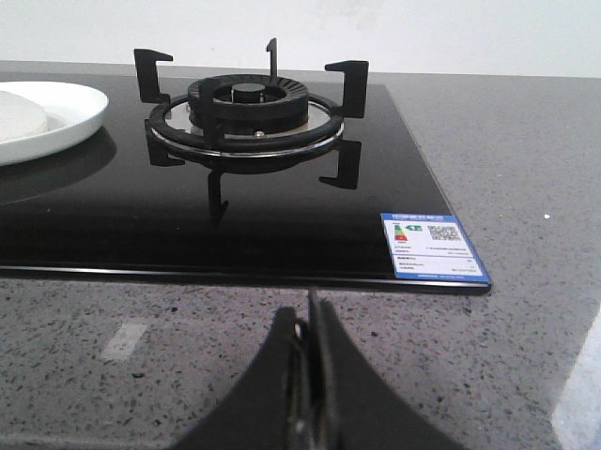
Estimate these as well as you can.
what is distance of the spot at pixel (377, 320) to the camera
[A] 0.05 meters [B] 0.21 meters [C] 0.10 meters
[B] 0.21 meters
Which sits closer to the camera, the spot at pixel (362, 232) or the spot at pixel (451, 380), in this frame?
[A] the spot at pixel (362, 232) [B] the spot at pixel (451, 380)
[B] the spot at pixel (451, 380)
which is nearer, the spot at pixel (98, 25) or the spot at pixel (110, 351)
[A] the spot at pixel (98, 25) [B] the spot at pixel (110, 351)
[B] the spot at pixel (110, 351)
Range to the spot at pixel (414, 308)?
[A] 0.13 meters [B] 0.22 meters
[B] 0.22 meters
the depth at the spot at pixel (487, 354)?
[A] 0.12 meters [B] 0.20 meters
[B] 0.20 meters
